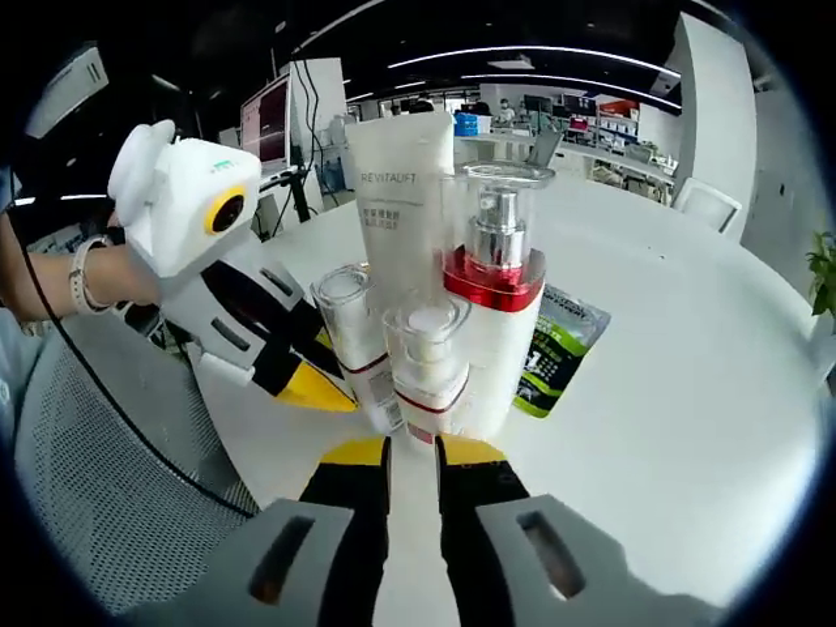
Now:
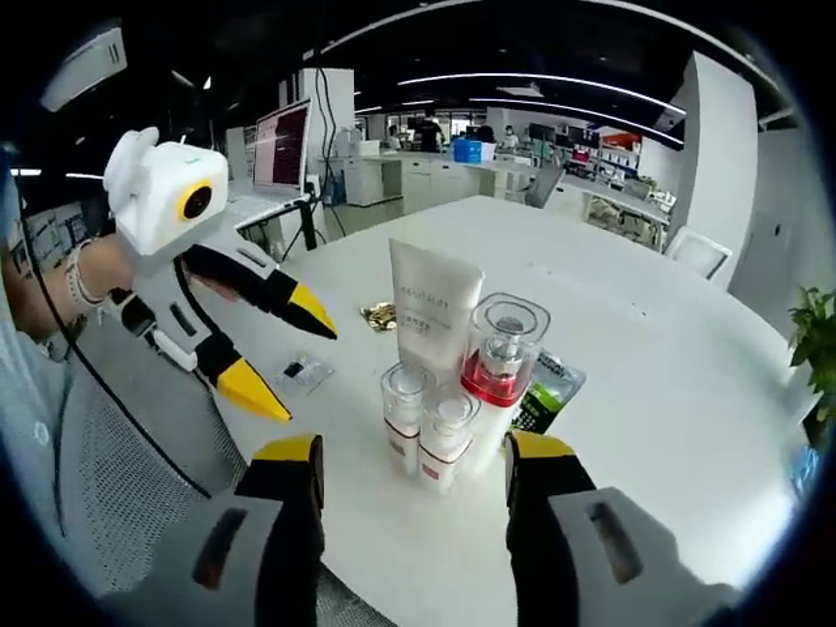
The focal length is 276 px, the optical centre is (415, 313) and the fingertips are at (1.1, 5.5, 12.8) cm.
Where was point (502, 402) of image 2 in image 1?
[506, 303]
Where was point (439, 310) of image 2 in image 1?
[406, 186]
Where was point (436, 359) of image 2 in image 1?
[411, 260]
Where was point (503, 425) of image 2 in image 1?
[516, 348]
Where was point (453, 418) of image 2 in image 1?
[433, 328]
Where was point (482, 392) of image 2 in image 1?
[476, 292]
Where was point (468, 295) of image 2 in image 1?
[438, 155]
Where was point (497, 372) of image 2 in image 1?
[494, 259]
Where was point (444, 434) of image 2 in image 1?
[426, 360]
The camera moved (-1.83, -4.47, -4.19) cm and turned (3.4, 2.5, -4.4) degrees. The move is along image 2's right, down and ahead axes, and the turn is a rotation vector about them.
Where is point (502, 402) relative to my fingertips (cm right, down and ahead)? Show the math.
Same point in image 1: (506, 303)
Lens distortion: too large to triangulate
Depth ≈ 14.1 cm
Right of the camera ≈ 4.8 cm
Down from the camera ≈ 4.9 cm
Offset = (right, down, depth) - fingertips = (4.8, 4.9, 14.1) - (1.1, 5.5, 12.8) = (3.7, -0.6, 1.3) cm
If I closed now, would that point be between the fingertips? maybe
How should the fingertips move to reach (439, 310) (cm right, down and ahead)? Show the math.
Same point in image 1: (406, 186)
Lens distortion: small
Corrected for the turn = (406, 186) rotated by (-3.4, -2.5, 4.4) degrees = (403, 204)
Parallax in y = 204 - 310 = -106 px
Pixels from centre = 204 - 313 = -109 px
Depth = (focal length × move down - pixels from centre × move ahead) / parallax = (276 × (-4.47) - (-109) × (-4.19)) / (-106) = (-1233.72 - 456.71) / (-106) = -1690.43 / (-106) = 15.9 cm
Right of the camera = (x - centre x) × depth / focal length = (439 - 415) × 15.9 / 276 = 1.4 cm
Down from the camera = (y - centre y) × depth / focal length = (310 - 313) × 15.9 / 276 = -0.2 cm
Offset = (right, down, depth) - fingertips = (1.4, -0.2, 15.9) - (1.1, 5.5, 12.8) = (0.3, -5.7, 3.1) cm
If I closed now, would that point be between the fingertips? no
